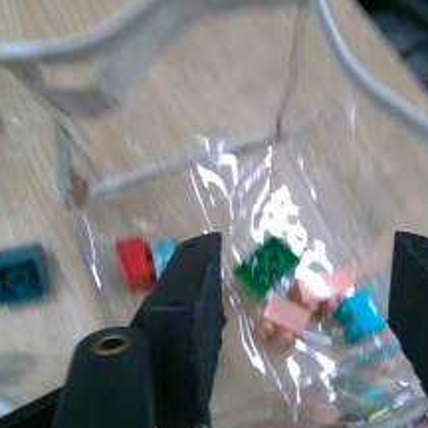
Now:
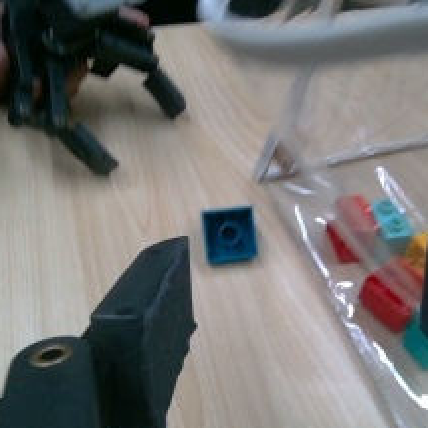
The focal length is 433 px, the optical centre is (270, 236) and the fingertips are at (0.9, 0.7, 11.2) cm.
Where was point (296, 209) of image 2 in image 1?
[91, 241]
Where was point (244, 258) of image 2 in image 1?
[37, 297]
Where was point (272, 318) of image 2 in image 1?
[60, 352]
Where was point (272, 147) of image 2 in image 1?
[65, 174]
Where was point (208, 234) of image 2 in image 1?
out of view
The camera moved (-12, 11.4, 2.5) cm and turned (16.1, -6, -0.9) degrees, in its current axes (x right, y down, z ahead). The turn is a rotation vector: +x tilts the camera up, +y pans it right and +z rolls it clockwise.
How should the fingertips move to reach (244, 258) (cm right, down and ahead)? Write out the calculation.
Same point in image 1: (37, 297)
Lens distortion: small
Corrected for the turn = (37, 297) rotated by (-16.1, 6, 0.9) degrees = (75, 420)
Parallax in x = 75 - 244 = -169 px
Pixels from centre = 75 - 270 = -195 px
Depth = (focal length · move right - pixels from centre · move ahead) / parallax = (433 · (-12) - (-195) · 2.5) / (-169) = (-5196 - (-487.5)) / (-169) = -4708.5 / (-169) = 27.9 cm
Right of the camera = (x - centre x) · depth / focal length = (244 - 270) · 27.9 / 433 = -1.7 cm
Down from the camera = (y - centre y) · depth / focal length = (258 - 236) · 27.9 / 433 = 1.4 cm
Offset = (right, down, depth) - fingertips = (-1.7, 1.4, 27.9) - (0.9, 0.7, 11.2) = (-2.6, 0.7, 16.7) cm
Between the fingers? no
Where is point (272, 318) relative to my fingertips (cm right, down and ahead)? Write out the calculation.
Same point in image 1: (60, 352)
Lens distortion: small
Corrected for the turn = (60, 352) rotated by (-16.1, 6, 0.9) degrees = (89, 484)
Parallax in x = 89 - 272 = -183 px
Pixels from centre = 89 - 270 = -181 px
Depth = (focal length · move right - pixels from centre · move ahead) / parallax = (433 · (-12) - (-181) · 2.5) / (-183) = (-5196 - (-452.5)) / (-183) = -4743.5 / (-183) = 25.9 cm
Right of the camera = (x - centre x) · depth / focal length = (272 - 270) · 25.9 / 433 = 0.1 cm
Down from the camera = (y - centre y) · depth / focal length = (318 - 236) · 25.9 / 433 = 4.9 cm
Offset = (right, down, depth) - fingertips = (0.1, 4.9, 25.9) - (0.9, 0.7, 11.2) = (-0.8, 4.2, 14.7) cm
Between the fingers? no
